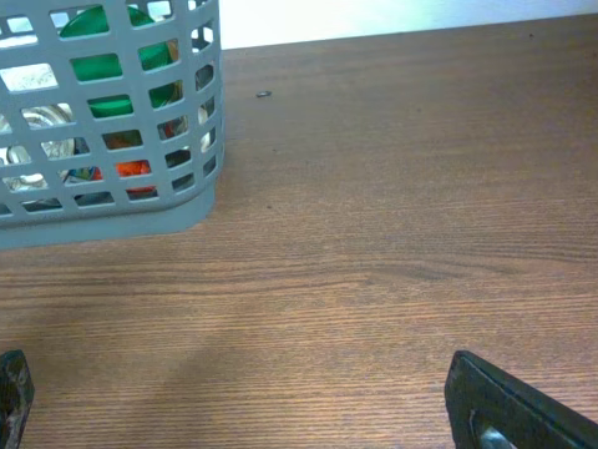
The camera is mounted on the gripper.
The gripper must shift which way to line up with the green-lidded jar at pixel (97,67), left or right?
From what I can see, left.
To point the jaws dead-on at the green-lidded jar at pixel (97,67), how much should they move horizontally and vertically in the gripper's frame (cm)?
It's 8.0 centimetres to the left and 5.7 centimetres up in the gripper's frame.
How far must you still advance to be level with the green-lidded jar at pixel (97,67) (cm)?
That'd be 16.3 centimetres.
